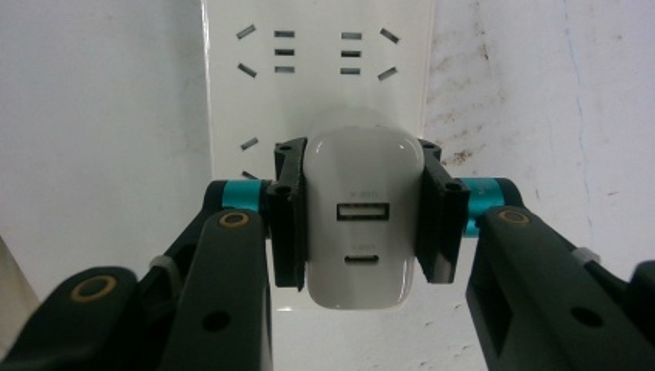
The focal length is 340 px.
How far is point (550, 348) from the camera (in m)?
0.048
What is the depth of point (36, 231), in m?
0.176
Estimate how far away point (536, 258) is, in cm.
6.2
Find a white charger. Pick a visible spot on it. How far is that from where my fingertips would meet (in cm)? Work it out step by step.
Where the fingertips would meet: pixel (353, 204), depth: about 11.2 cm
White charger: pixel (363, 221), depth: about 9.5 cm
Ahead = object depth - fingertip depth = 9.5 - 11.2 = -1.7 cm
Right of the fingertips: about 0.2 cm
Down from the fingertips: about 0.4 cm
Total distance = sqrt(ahead^2 + right^2 + down^2) = sqrt((-1.7)^2 + 0.2^2 + 0.4^2) = 1.8 cm
